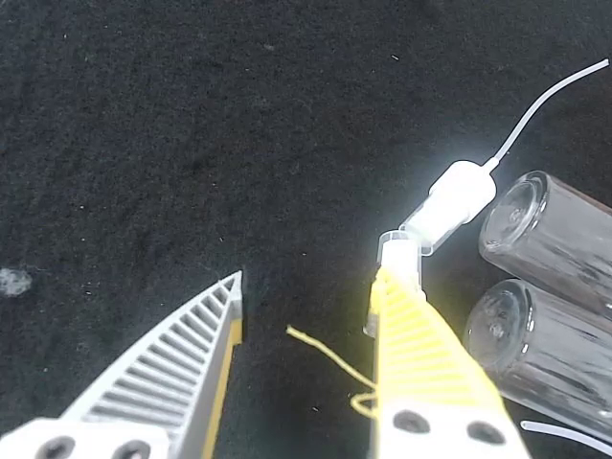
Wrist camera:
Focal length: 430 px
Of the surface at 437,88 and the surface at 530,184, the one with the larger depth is the surface at 437,88.
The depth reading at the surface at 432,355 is 100 mm.
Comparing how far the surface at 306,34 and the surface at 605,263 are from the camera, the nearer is the surface at 605,263.
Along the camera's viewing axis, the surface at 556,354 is 144 mm out.
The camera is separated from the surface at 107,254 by 162 mm.
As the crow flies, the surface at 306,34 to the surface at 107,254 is 142 mm.
